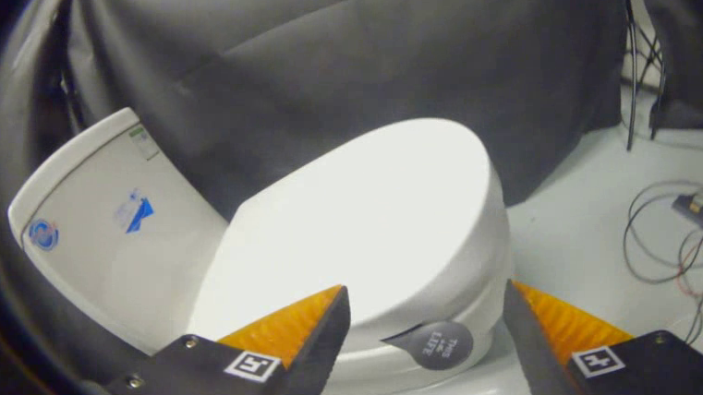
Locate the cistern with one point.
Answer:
(108,221)

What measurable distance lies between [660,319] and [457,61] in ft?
2.34

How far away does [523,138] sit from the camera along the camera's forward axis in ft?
2.12

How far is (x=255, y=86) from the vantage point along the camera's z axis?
636 millimetres

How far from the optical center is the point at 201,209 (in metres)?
0.51

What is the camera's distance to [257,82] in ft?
2.07

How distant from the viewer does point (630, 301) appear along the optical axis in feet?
1.07

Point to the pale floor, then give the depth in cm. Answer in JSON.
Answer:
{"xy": [570, 221], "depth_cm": 54.2}

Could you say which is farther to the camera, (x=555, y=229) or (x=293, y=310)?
(x=555, y=229)

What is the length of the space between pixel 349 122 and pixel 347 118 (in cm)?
1.1

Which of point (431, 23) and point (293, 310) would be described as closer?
point (293, 310)

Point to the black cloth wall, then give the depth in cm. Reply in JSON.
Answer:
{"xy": [348, 36], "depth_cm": 54.6}

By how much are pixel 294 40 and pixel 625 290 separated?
869 mm

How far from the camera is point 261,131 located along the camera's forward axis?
0.71 meters

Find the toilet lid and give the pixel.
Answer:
[376,221]

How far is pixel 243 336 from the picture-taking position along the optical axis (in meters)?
0.10

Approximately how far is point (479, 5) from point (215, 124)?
27.28 inches

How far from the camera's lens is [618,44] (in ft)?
1.49

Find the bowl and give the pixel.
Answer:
(422,373)

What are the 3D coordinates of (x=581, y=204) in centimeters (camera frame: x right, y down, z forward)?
(52.5, 2.9, 55.6)

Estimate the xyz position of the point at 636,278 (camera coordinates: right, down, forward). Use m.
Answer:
(0.495, 0.190, 0.350)

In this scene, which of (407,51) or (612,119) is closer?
(407,51)
